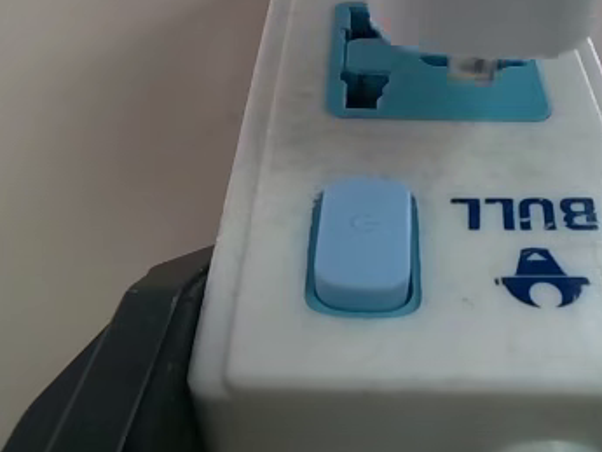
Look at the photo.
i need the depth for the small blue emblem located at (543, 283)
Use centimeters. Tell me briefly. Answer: Maybe 7.7 centimeters.
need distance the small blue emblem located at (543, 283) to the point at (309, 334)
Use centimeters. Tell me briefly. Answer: It comes to 2.7 centimeters.
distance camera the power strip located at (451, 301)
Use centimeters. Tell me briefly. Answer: 7.6 centimeters or so.
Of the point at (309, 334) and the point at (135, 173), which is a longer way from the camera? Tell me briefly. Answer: The point at (135, 173) is further away.
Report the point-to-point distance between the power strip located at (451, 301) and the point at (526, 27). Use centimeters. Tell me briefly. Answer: Roughly 3.1 centimeters.
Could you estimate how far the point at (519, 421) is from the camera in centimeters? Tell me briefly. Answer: Looks like 7.3 centimeters.
